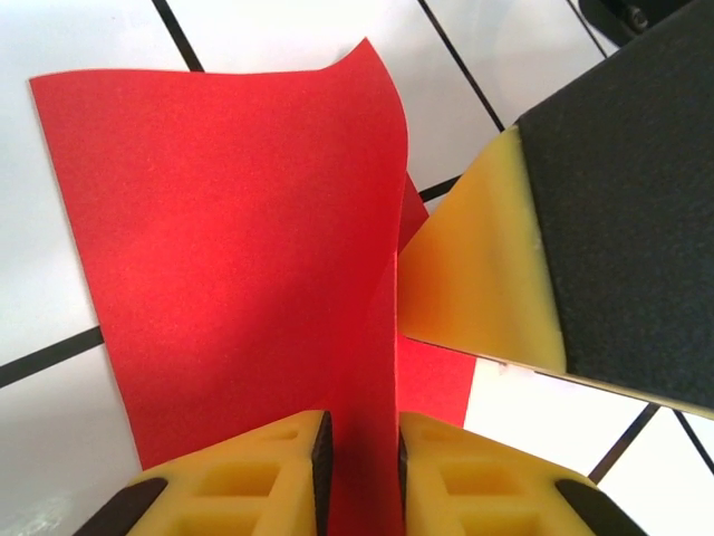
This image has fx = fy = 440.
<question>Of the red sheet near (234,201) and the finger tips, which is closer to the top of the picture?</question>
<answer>the red sheet near (234,201)</answer>
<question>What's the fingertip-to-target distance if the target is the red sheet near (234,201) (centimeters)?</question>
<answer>6.5</answer>
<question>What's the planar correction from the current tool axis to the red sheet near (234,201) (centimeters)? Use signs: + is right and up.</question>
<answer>-3.3, 3.7</answer>
